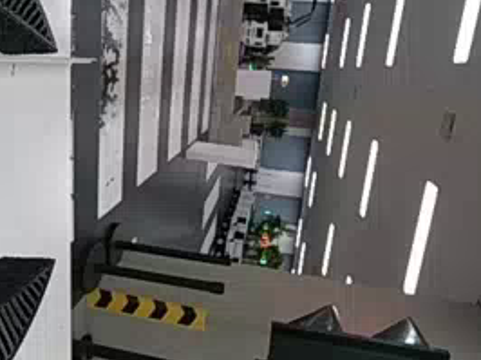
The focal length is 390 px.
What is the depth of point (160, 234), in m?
4.314
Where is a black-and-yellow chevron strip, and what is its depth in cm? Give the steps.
Position in the image: (178, 315)
Edge pixels: (87, 296), (204, 320)
Span in pixels = sqrt((204 - 87)^2 + (320 - 296)^2) = 119 px
Actual span: about 78.1 cm
Depth = focal length * actual span / span in pixels = 390 * 78.1 / 119 = 256.0 cm
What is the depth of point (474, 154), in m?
3.129
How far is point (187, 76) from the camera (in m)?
4.584
